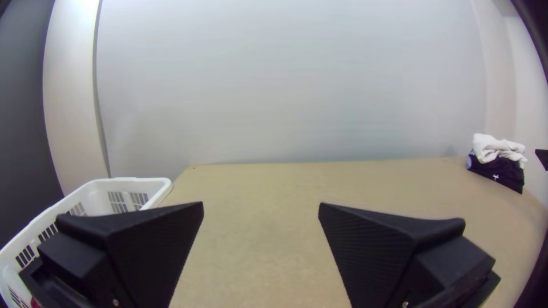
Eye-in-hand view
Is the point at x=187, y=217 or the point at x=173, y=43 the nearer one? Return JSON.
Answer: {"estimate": "point at x=187, y=217"}
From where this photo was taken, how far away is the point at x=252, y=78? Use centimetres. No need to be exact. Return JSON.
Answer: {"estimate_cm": 51}
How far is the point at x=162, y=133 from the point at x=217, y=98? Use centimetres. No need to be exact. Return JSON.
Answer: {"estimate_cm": 21}
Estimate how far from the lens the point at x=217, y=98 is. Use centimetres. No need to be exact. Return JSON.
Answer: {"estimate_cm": 53}
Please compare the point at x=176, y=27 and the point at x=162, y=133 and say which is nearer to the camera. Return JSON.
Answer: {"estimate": "point at x=176, y=27"}
